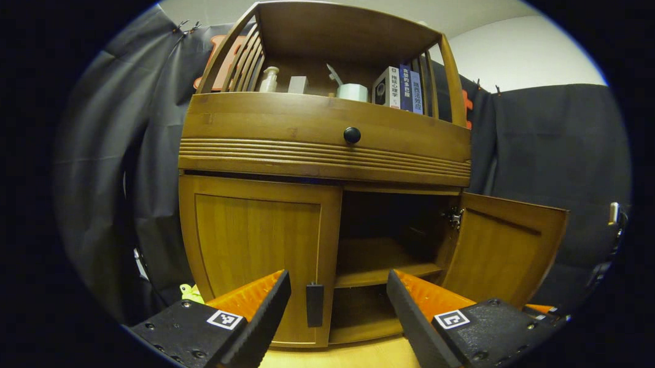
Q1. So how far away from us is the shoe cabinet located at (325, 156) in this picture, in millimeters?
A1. 278 millimeters.

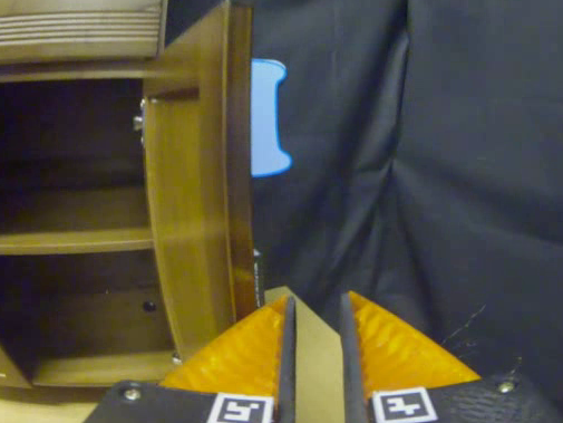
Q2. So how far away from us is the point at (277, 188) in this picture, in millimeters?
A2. 892 millimeters.

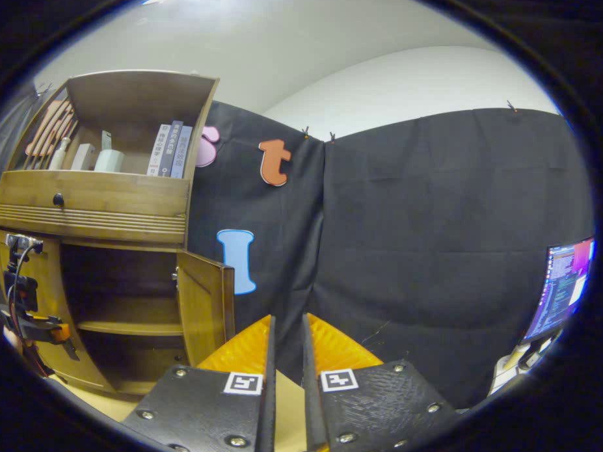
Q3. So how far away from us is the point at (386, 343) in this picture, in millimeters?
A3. 680 millimeters.

